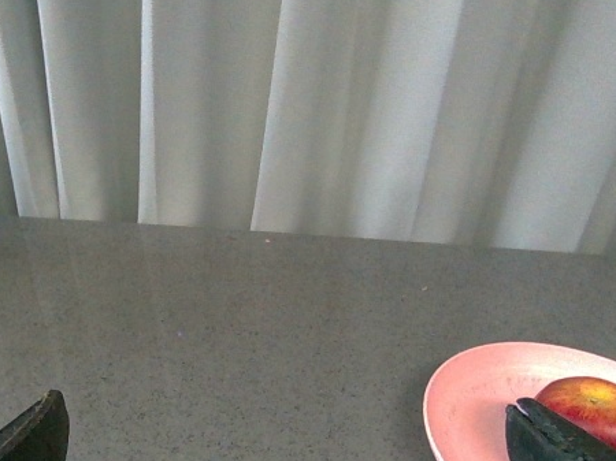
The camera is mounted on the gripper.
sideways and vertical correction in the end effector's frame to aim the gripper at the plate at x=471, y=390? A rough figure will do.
right 8 inches, down 9 inches
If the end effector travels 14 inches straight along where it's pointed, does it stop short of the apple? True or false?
false
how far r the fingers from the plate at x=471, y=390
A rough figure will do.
16 inches
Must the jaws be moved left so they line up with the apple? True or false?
false
